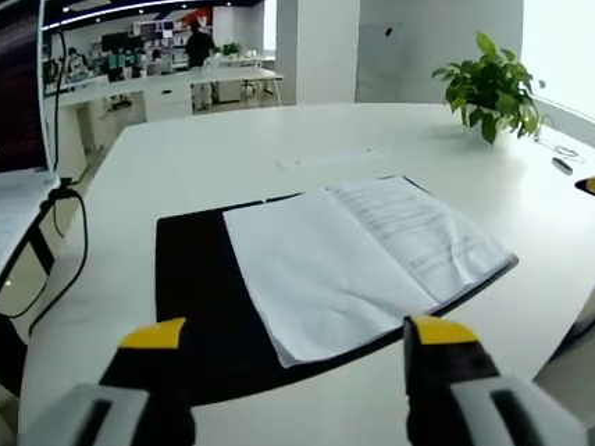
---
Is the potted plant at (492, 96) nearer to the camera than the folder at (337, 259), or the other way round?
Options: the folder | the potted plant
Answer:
the folder
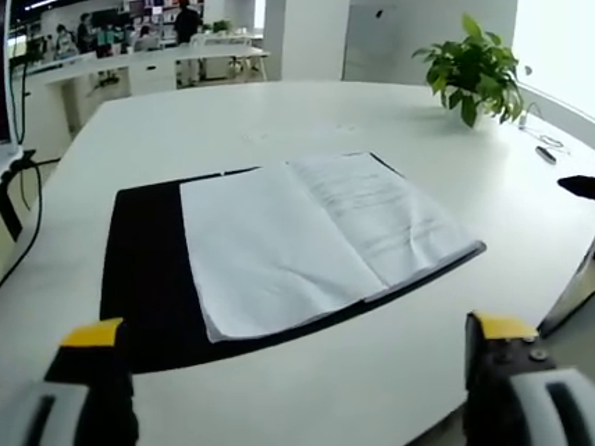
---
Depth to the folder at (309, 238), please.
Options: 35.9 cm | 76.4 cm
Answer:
35.9 cm
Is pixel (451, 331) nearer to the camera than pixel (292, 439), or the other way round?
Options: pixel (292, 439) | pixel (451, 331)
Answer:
pixel (292, 439)
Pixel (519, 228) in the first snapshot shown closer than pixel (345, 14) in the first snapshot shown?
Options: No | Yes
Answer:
Yes
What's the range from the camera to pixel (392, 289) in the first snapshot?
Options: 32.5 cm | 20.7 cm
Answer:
32.5 cm
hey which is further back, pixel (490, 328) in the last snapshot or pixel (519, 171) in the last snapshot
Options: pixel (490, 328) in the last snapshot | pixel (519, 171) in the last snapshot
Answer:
pixel (519, 171) in the last snapshot
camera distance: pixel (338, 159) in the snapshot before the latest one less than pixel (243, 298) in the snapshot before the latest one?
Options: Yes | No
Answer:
No
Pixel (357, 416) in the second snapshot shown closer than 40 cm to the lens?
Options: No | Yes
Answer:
Yes
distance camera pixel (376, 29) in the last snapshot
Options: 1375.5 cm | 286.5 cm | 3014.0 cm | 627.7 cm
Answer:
286.5 cm
